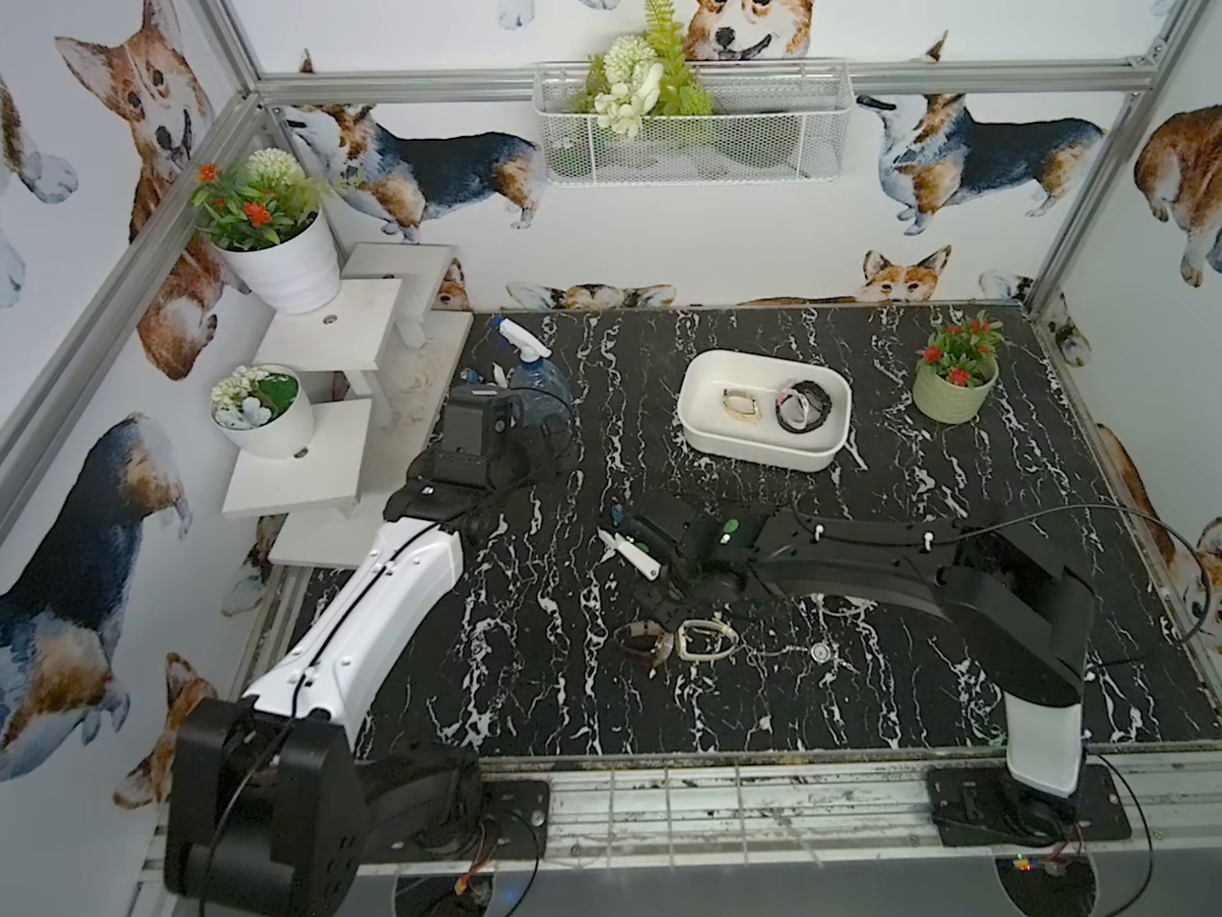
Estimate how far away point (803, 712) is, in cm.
82.4
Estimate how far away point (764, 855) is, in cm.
74.1
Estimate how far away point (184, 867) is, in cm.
41.2
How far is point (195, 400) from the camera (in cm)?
82.2
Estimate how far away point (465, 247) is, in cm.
118.3
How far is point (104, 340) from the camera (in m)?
0.649
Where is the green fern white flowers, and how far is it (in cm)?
(635, 78), 80.9 cm
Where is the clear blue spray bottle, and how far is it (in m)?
(510, 333), 0.969 m
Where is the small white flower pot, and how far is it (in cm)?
(266, 409), 80.9 cm
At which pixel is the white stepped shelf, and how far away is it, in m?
(336, 500), 0.827 m
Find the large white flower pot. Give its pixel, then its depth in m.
(268, 213), 0.821 m
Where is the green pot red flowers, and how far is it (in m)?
(957, 369), 1.012 m
